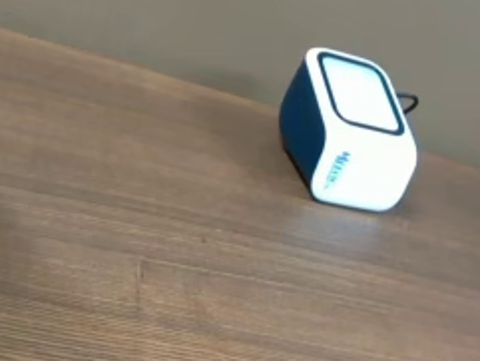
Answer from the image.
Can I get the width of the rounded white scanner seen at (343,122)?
Around 11.6 centimetres across.
